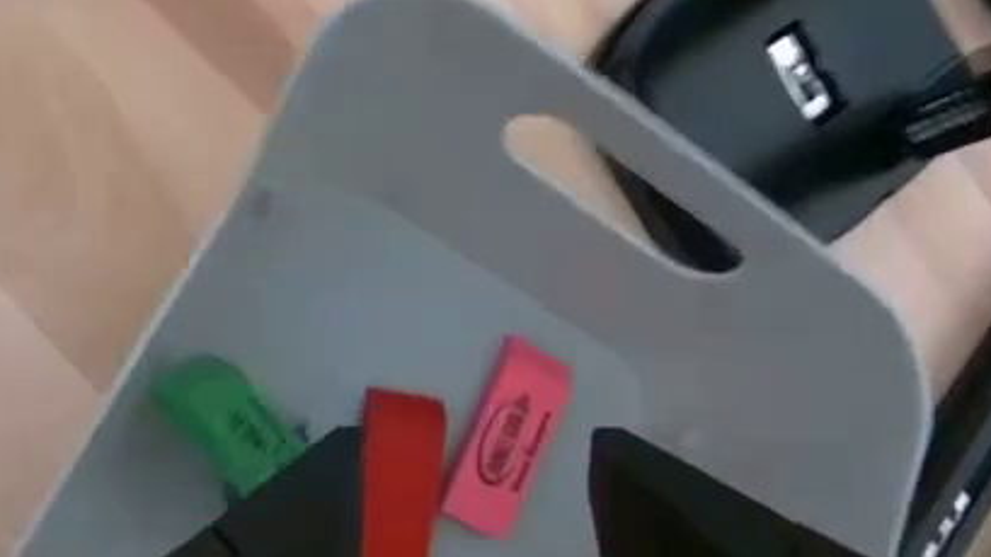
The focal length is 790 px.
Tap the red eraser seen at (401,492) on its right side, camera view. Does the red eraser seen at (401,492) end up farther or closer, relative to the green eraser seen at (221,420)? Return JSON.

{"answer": "closer"}

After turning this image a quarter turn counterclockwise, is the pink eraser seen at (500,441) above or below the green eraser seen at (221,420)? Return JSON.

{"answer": "above"}

